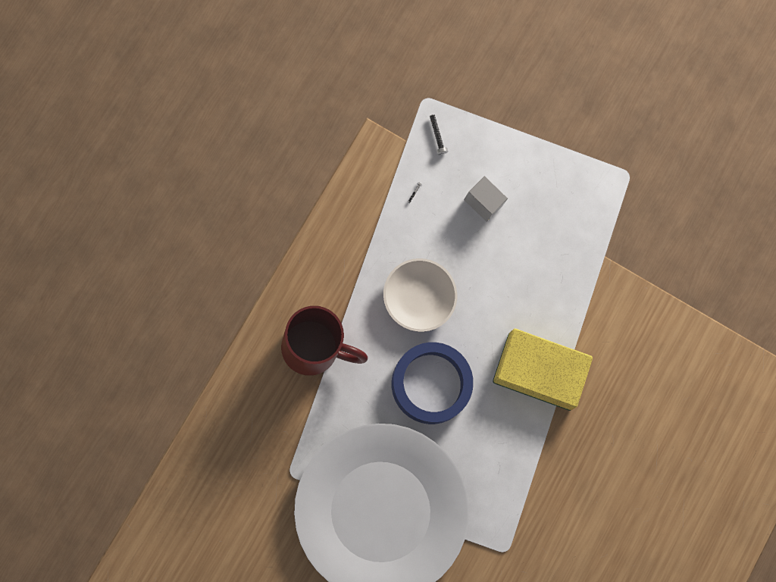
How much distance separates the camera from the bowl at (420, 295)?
about 2.13 metres
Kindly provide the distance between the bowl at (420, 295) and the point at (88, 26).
about 1.23 metres
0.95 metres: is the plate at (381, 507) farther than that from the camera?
yes
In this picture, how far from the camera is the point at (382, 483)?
about 2.08 metres
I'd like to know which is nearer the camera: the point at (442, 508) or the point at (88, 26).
the point at (442, 508)
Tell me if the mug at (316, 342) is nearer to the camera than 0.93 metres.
no
